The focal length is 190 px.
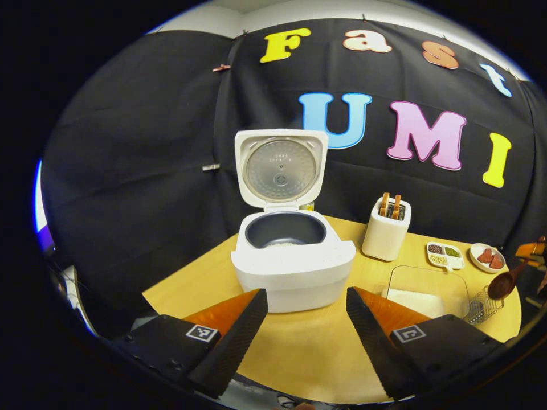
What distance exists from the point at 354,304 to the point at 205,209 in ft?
3.330

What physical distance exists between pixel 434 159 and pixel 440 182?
11.6 cm

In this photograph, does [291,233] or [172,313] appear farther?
[291,233]

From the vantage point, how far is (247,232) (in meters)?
0.437

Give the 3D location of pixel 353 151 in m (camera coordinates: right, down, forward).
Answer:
(0.333, -0.264, 0.693)

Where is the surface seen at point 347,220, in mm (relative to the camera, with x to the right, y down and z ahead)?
(349, 82, 813)

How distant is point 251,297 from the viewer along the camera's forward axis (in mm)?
131

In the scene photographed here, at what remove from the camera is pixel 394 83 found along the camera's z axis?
0.465 meters

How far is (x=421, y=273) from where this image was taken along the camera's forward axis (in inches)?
14.73

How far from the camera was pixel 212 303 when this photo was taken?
0.379m

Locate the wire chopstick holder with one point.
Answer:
(484, 307)

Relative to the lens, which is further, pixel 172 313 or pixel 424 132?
pixel 424 132

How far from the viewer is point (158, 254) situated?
31.15 inches

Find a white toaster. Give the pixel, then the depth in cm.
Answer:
(387, 230), 43.0 cm

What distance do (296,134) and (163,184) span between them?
0.712 metres

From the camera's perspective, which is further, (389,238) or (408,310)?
(389,238)

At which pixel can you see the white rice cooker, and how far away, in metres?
(293,267), 0.267 metres

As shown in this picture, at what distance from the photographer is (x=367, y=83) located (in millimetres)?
533

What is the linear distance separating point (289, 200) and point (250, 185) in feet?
0.412

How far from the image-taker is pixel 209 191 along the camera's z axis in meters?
1.019
